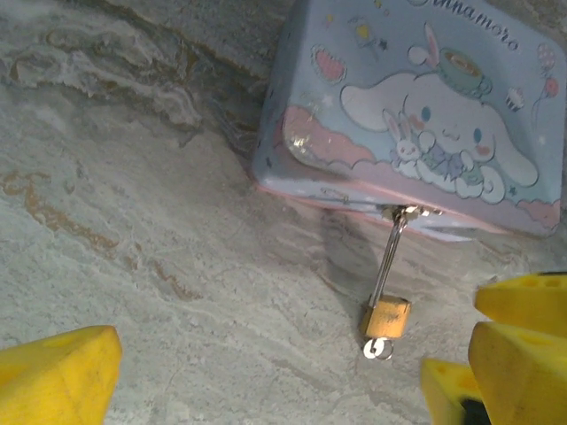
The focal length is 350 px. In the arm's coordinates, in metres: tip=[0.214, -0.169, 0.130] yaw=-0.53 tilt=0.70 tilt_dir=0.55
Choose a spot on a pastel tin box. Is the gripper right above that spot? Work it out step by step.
Pastel tin box: at (416, 115)
Where the gripper would land: (217, 303)
Gap right in the picture ≈ 0.083 m
Gap up in the picture ≈ 0.096 m
Picture right, in the arm's axes = (cos(yaw), sin(yaw)) = (cos(-0.53), sin(-0.53)) = (0.863, -0.506)
Picture up, in the arm's axes = (-sin(yaw), cos(yaw)) = (0.506, 0.863)
Move = gap right · picture right + gap up · picture up = 0.083 · (0.863, -0.506) + 0.096 · (0.506, 0.863) = (0.120, 0.041) m
Goal = tip + move = (0.214, -0.169) + (0.120, 0.041) = (0.334, -0.128) m
Length of the move = √(0.120² + 0.041²) = 0.127 m
Lined up (within 0.02 m)? 0.127 ≥ 0.02, so no
